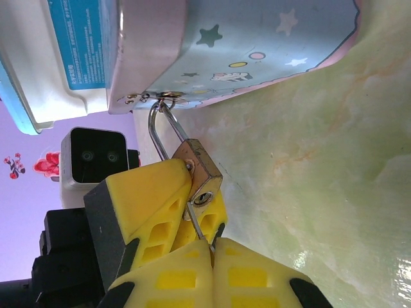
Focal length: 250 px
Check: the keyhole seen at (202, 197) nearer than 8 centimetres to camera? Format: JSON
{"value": false}
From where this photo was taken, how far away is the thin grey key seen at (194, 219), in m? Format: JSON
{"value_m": 0.112}
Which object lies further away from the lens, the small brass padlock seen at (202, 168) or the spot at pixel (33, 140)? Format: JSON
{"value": "spot at pixel (33, 140)"}
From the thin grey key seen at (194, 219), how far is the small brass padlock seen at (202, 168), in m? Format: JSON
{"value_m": 0.025}
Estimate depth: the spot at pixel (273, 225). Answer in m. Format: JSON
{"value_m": 0.151}
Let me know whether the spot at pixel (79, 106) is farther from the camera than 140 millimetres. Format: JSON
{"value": true}
